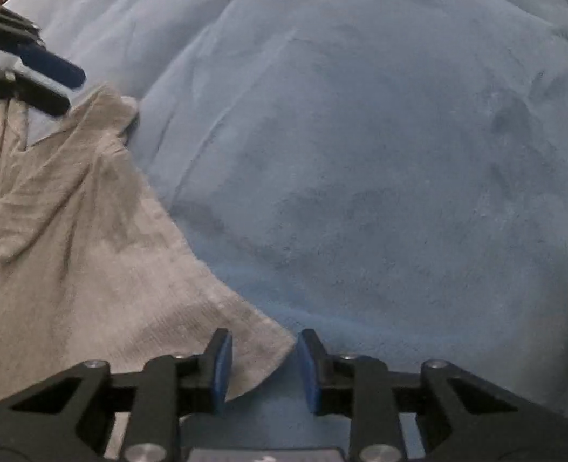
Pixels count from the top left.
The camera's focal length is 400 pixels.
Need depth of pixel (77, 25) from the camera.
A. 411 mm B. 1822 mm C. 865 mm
A
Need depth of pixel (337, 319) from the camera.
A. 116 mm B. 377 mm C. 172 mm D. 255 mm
C
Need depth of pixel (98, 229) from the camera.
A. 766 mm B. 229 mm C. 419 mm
B
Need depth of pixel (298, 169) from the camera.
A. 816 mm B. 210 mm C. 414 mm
B
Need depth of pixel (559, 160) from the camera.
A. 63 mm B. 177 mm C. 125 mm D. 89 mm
B
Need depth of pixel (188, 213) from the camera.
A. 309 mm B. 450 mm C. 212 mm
C
